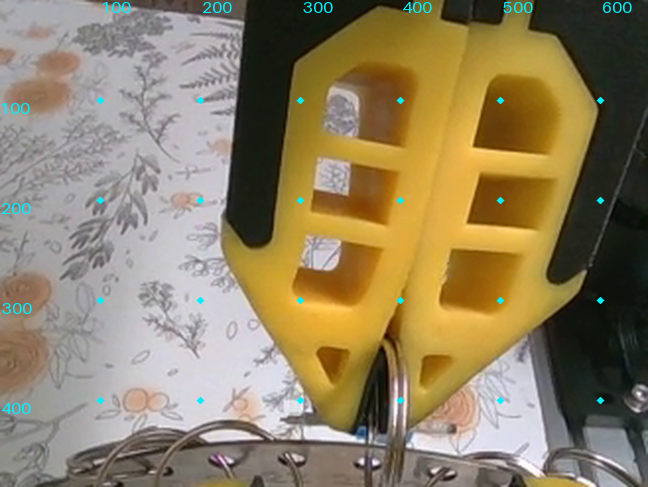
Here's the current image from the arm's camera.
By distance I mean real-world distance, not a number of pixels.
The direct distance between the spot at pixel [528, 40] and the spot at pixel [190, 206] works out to 0.374 m.
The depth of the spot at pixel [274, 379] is 0.368 m.
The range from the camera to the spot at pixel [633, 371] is 0.374 m.
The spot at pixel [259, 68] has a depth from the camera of 0.091 m.
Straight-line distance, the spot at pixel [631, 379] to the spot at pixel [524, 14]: 0.324 m.
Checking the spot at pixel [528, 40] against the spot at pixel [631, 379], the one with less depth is the spot at pixel [528, 40].
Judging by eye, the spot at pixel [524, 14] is 0.090 m from the camera.
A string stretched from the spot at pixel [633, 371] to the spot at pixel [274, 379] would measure 0.177 m.
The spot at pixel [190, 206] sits 0.451 m from the camera.
